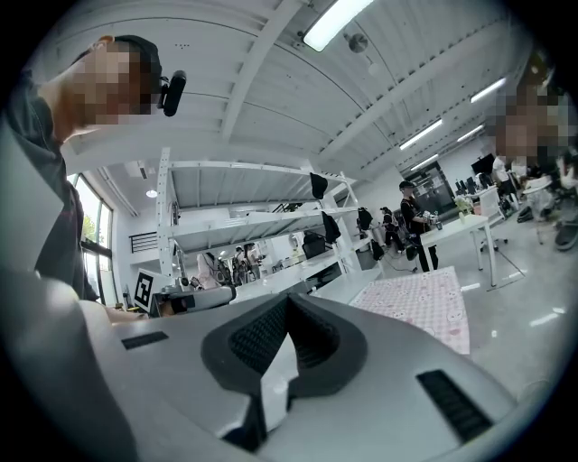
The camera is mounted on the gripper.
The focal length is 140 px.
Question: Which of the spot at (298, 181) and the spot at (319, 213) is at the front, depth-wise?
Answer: Looks like the spot at (319, 213).

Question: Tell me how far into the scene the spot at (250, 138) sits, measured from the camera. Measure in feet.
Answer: Estimated at 5.7 ft.

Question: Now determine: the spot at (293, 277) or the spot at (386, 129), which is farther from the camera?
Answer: The spot at (386, 129) is more distant.

